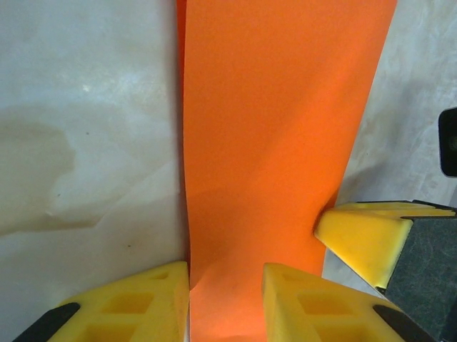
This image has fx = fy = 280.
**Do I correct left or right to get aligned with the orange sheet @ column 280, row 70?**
Right.

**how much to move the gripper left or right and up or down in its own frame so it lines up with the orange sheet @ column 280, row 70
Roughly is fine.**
2 centimeters to the right, 6 centimeters up.

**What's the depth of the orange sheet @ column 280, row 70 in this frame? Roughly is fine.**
Around 9 centimeters.

